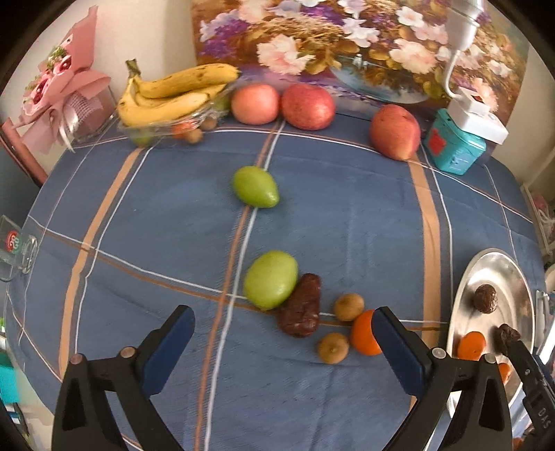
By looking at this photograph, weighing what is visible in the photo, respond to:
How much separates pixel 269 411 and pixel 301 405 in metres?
0.029

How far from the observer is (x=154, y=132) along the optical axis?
0.239 metres

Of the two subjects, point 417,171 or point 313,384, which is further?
point 417,171

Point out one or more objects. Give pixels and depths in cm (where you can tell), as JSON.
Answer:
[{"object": "teal tin", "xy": [454, 145]}, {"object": "orange tangerine", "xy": [364, 332], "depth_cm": 14.9}, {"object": "green fruit", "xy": [271, 284], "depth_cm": 16.3}, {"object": "pink bouquet", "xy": [59, 90]}, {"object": "dark red date", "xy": [301, 305], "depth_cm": 15.9}, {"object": "glass dish", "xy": [168, 130]}]

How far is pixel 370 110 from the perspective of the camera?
0.928 ft

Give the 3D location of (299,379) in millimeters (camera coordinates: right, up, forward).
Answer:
(16, -118, 157)

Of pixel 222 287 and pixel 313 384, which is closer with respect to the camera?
pixel 313 384

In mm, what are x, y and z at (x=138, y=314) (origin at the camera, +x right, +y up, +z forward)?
(-148, -74, 176)

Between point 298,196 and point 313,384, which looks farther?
point 298,196

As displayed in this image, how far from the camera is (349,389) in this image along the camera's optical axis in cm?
15.2

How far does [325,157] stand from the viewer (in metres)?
0.252

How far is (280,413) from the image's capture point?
143 mm

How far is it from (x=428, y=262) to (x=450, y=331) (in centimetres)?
8.3

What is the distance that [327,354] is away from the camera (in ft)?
0.494

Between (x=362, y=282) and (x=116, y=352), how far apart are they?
0.271m

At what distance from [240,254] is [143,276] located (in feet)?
0.368

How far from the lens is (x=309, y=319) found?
15.5cm

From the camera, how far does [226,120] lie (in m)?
0.291
